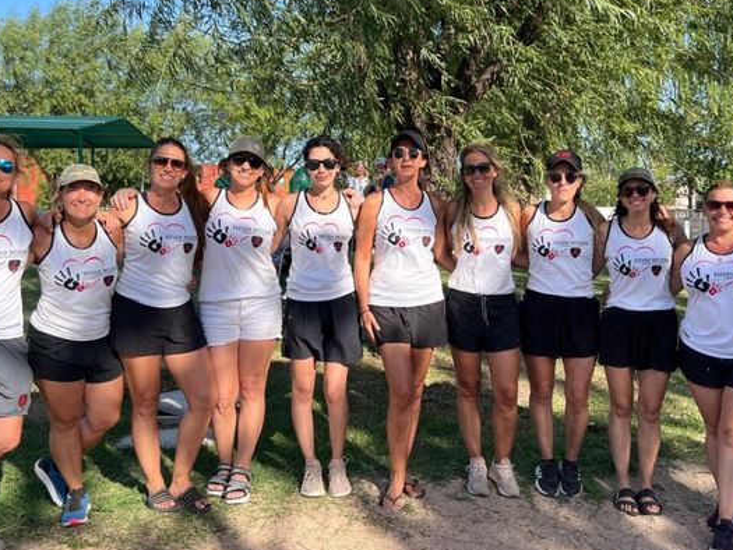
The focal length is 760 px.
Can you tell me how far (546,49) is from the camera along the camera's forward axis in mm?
5596

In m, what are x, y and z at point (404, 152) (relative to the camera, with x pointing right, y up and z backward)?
(0.20, 0.65, -4.04)

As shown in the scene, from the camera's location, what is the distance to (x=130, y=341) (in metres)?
3.83

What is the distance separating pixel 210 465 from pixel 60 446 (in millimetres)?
1057

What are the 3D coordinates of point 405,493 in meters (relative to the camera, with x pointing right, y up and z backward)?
(0.22, -1.24, -4.27)

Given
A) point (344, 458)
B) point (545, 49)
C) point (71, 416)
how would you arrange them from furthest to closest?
point (545, 49), point (344, 458), point (71, 416)

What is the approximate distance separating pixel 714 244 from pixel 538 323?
990mm

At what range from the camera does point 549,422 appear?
171 inches

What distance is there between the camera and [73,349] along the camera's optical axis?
372 centimetres

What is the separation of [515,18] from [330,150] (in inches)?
94.1

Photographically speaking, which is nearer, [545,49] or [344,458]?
[344,458]

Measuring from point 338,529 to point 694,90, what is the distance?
18.3ft

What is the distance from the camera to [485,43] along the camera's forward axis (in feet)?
17.8

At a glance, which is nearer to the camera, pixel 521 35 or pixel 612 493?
pixel 612 493

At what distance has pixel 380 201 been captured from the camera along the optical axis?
4111 mm

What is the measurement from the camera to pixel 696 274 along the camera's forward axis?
3.68 meters

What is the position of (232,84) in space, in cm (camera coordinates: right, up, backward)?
(-96, 137, -548)

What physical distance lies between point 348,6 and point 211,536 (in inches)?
130

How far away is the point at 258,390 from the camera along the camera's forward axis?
13.9 ft

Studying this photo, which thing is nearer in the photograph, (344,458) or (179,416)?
(344,458)

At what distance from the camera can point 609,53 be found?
557 cm

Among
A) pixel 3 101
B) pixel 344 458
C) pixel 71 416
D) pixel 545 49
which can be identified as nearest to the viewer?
pixel 71 416

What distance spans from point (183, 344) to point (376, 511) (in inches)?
54.0
